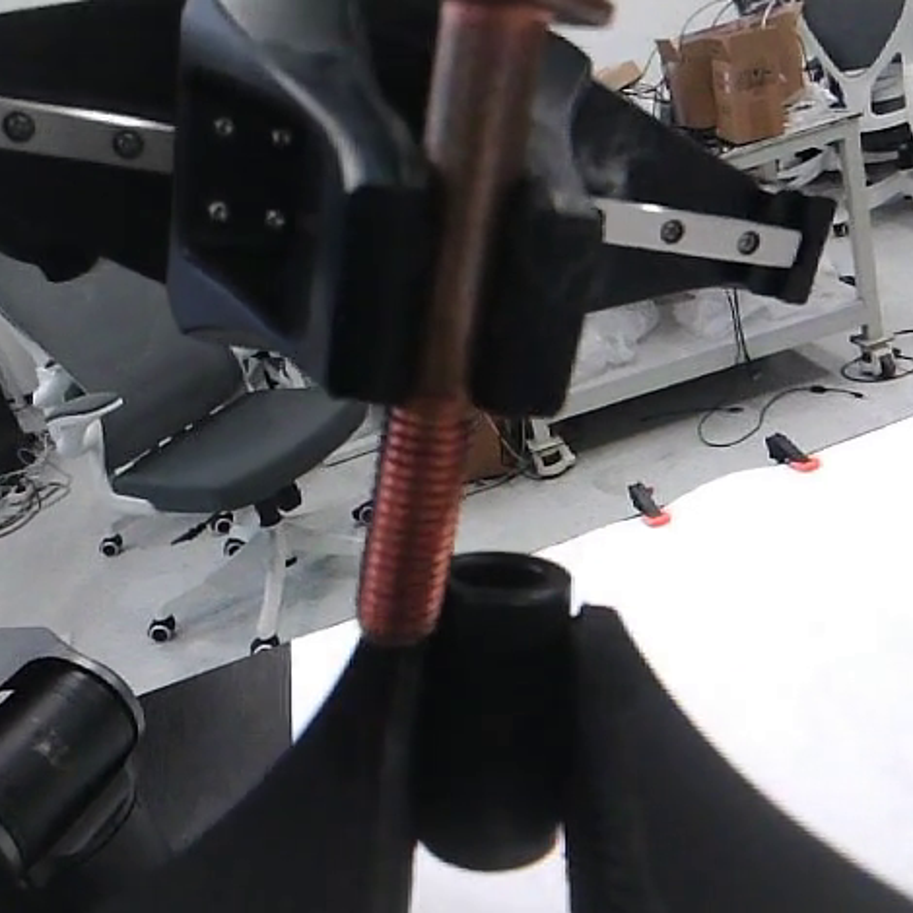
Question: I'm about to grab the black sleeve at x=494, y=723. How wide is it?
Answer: 17 mm

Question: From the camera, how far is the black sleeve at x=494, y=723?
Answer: 106 mm

